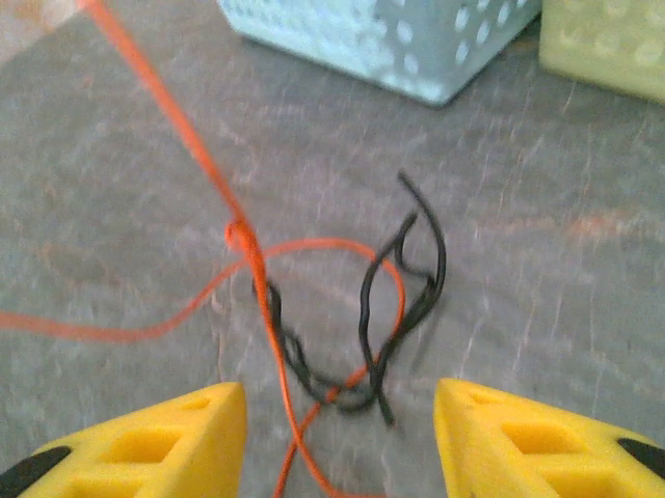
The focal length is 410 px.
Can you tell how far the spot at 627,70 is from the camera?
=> approximately 15.8 centimeters
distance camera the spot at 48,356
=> approximately 18.4 centimeters
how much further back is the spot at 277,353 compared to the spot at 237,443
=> approximately 6.0 centimeters
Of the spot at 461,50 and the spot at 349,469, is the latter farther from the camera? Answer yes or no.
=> no
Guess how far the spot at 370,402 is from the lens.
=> approximately 13.0 centimeters
